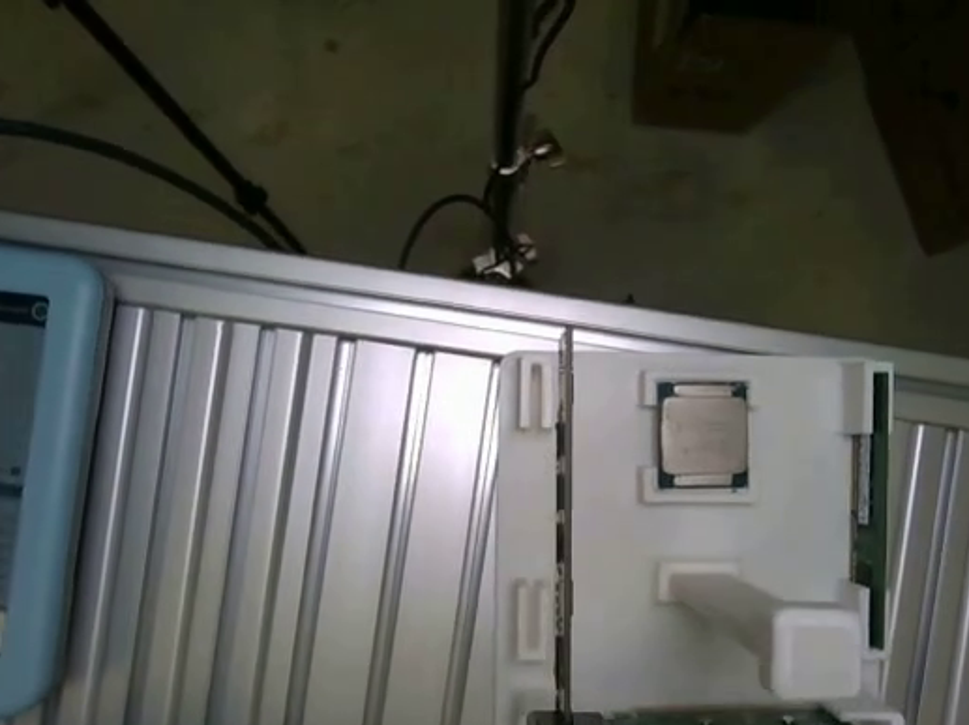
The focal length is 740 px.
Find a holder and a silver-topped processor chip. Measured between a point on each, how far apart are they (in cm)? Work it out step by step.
Holder: pixel (760, 561), depth ≈ 37.2 cm
Silver-topped processor chip: pixel (703, 433), depth ≈ 35.9 cm
Difference across the image ≈ 7.1 cm
Depth difference = 37.2 - 35.9 = 1.3 cm
Distance = √(difference across the image² + depth difference²) = √(7.1² + 1.3²) = 7.2 cm
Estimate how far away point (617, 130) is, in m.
1.239
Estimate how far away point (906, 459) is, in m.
0.386
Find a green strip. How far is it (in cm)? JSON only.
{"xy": [876, 469], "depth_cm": 35.5}
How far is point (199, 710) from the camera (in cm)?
36.5
